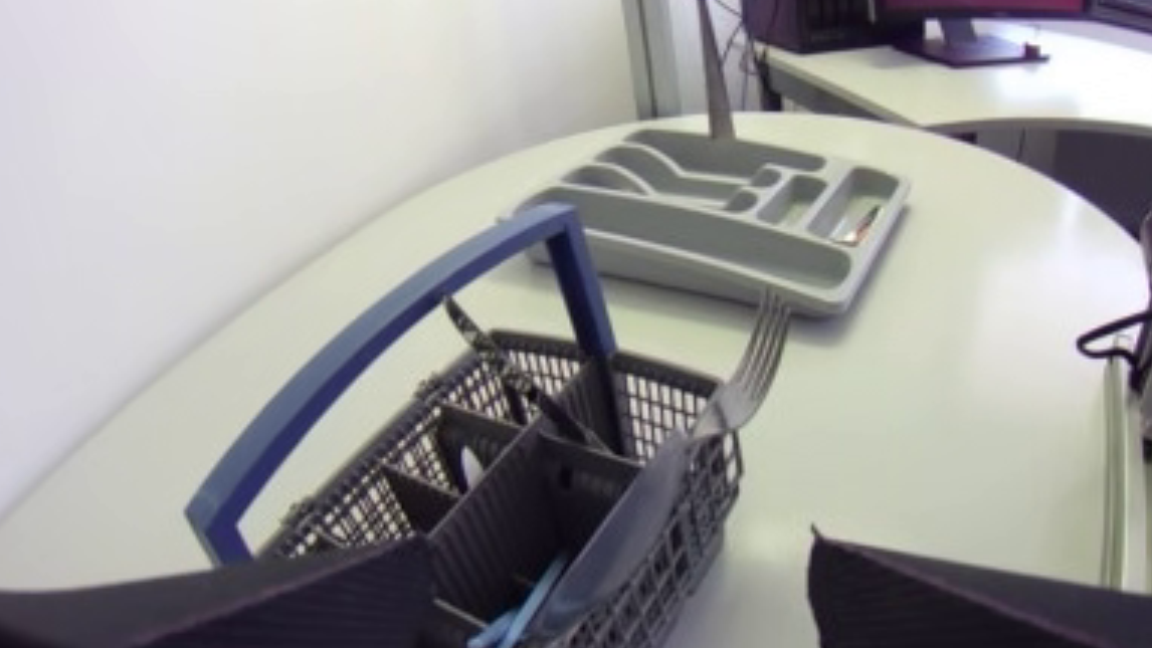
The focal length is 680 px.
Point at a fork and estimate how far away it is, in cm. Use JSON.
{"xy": [728, 411], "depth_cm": 27.9}
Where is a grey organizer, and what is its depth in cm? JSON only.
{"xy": [722, 218], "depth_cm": 62.6}
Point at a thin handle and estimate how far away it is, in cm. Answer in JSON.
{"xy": [547, 227], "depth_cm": 29.2}
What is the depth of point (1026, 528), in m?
0.362
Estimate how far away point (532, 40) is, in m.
1.094
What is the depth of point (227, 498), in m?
0.178
